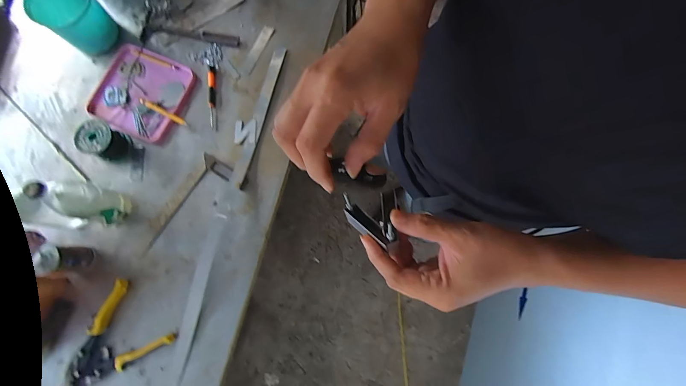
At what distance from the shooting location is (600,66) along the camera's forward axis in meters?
0.305

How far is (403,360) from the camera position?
4.268ft

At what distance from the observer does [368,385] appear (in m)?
1.291

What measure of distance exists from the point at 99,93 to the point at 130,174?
0.639 ft

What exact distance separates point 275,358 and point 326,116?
1.304m

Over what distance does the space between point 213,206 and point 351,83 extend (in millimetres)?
526

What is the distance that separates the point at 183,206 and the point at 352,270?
2.770 ft

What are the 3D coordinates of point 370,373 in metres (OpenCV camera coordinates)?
(0.111, 0.725, 1.303)

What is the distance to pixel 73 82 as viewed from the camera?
72.6 centimetres

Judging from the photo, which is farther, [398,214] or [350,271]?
[350,271]

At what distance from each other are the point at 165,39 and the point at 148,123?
20.5 centimetres

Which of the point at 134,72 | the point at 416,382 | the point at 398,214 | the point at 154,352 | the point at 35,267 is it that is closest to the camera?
the point at 398,214

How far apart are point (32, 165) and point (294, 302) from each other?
0.963 m

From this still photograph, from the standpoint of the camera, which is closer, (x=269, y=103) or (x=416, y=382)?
(x=269, y=103)

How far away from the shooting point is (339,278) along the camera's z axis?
133.9cm

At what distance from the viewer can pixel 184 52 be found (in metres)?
0.730

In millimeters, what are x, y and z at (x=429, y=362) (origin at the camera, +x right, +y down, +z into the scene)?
(349, 682, 1306)

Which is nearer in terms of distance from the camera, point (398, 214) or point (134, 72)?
point (398, 214)

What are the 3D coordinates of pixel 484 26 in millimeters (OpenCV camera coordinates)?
(141, -167, 325)

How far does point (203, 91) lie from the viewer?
0.709m

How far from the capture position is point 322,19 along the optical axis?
0.764 meters

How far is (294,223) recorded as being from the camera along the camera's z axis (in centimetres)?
143.3

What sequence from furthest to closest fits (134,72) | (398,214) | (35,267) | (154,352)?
(134,72) > (154,352) > (35,267) > (398,214)
